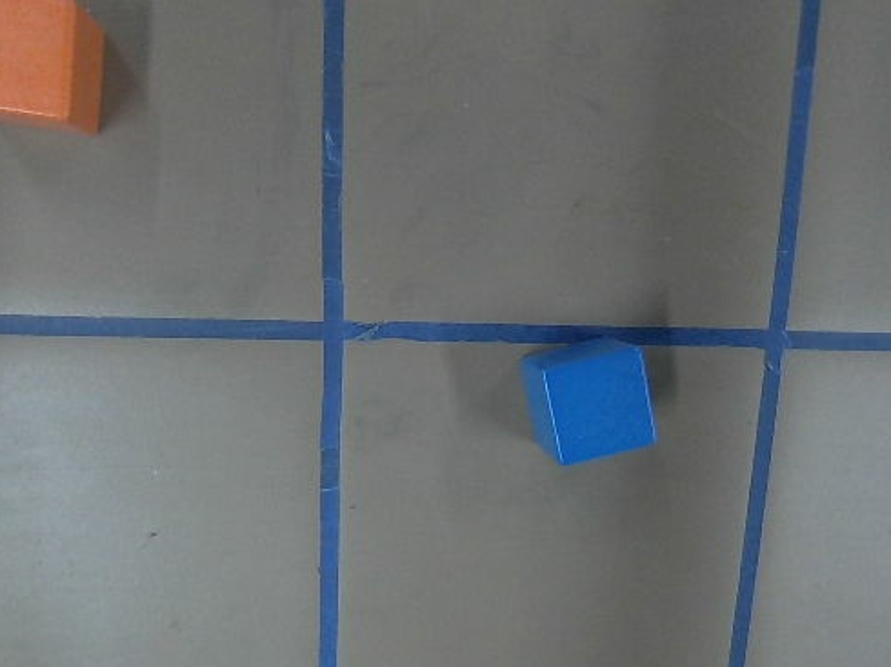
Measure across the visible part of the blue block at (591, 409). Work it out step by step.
Actual span ~ 5.7 cm
Edges: (577, 343), (602, 455)
Apparent span = sqrt((602 - 577)**2 + (455 - 343)**2) = 115 px
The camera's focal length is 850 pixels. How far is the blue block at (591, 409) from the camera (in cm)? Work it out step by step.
Depth = focal length * actual span / apparent span = 850 * 5.7 / 115 = 42.1 cm
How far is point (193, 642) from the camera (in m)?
0.46
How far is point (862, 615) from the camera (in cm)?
49.1
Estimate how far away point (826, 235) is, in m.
0.44
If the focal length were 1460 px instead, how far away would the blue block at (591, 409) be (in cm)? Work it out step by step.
Depth = focal length * actual span / apparent span = 1460 * 5.7 / 115 = 72.4 cm
